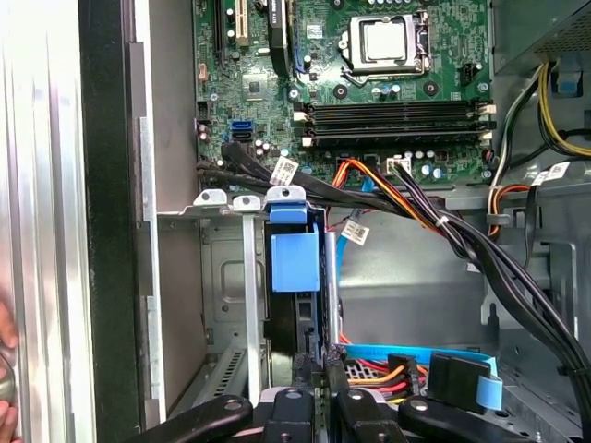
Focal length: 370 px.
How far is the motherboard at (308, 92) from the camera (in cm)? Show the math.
Actual span: about 24.4 cm
Endpoints: (197, 92), (489, 92)
Span in the image = 489 - 197 = 292 px
Depth = focal length * actual span / span in the image = 370 * 24.4 / 292 = 30.9 cm
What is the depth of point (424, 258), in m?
0.322
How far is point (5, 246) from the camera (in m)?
0.326
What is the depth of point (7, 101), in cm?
32.6
